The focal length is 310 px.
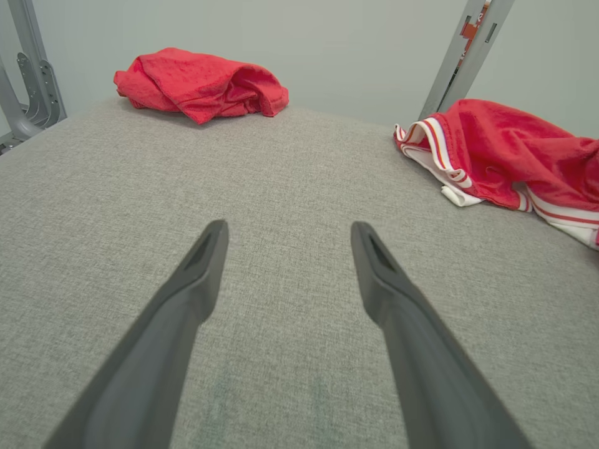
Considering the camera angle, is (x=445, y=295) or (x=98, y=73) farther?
(x=98, y=73)

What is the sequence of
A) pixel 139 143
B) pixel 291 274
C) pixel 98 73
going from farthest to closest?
pixel 98 73 > pixel 139 143 > pixel 291 274

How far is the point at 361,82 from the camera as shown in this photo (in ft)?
2.203

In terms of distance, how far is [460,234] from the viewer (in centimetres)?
25.6

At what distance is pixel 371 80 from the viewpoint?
666 millimetres

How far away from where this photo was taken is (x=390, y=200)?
0.902 feet

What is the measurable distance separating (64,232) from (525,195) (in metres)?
0.385

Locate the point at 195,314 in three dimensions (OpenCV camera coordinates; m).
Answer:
(-0.027, 0.023, 0.078)

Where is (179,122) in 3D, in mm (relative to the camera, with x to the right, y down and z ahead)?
(-134, -114, 327)

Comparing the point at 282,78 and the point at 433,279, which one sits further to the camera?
the point at 282,78

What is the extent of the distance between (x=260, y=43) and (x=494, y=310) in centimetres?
66.7

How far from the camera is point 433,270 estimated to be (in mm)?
223

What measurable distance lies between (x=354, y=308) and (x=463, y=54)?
2.146 ft

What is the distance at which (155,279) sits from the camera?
182 millimetres

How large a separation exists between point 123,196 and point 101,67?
0.727 meters

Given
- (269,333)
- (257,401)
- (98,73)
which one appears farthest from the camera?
(98,73)

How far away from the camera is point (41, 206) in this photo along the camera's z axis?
208 mm

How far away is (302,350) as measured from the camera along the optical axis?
16.9 cm

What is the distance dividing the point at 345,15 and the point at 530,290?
23.53 inches

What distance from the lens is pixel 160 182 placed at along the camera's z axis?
245 mm

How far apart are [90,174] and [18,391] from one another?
16.8cm

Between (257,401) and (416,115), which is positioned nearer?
(257,401)

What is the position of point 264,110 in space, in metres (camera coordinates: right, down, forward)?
(-0.044, -0.142, 0.369)
